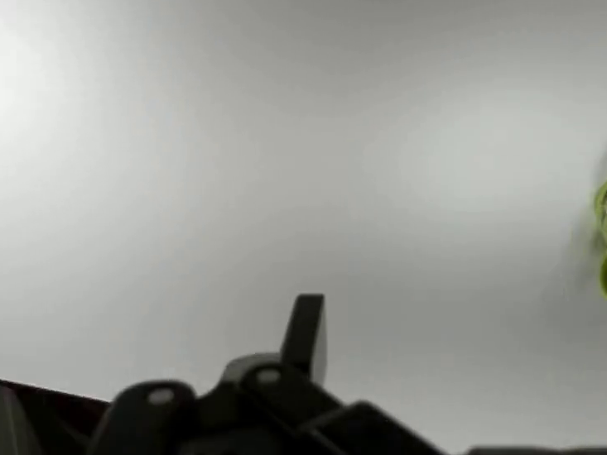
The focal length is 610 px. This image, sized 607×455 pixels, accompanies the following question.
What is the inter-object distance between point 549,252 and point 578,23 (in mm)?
227

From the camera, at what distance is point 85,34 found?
58.4 centimetres

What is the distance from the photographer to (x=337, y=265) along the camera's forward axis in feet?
2.156

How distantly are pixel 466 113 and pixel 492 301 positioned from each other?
216mm

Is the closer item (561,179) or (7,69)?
(561,179)

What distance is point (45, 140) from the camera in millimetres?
648

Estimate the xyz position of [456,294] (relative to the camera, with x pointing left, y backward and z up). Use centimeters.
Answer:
(-16.8, -64.8, -7.4)

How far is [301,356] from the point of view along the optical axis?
12.7 cm

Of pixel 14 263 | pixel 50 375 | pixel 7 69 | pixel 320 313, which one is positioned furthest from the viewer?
pixel 50 375

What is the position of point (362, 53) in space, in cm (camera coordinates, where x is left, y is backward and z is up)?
(-5.3, -54.2, 15.5)

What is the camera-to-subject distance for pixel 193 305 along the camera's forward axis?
0.723 m

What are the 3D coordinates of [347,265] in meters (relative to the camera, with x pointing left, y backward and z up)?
(-0.048, -0.655, -0.041)

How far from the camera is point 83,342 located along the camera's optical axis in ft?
2.571

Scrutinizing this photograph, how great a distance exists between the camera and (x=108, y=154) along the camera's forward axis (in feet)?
2.108

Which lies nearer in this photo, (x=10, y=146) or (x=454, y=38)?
(x=454, y=38)

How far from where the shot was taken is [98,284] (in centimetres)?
73.1

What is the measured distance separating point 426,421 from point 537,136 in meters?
0.396

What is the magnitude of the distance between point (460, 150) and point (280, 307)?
27.5 cm

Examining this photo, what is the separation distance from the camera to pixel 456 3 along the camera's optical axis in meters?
0.505

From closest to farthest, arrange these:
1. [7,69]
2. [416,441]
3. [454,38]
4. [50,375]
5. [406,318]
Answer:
[416,441], [454,38], [7,69], [406,318], [50,375]

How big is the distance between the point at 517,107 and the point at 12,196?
0.529 metres

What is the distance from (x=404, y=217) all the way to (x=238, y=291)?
212 millimetres

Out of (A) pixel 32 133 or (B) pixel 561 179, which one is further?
(A) pixel 32 133
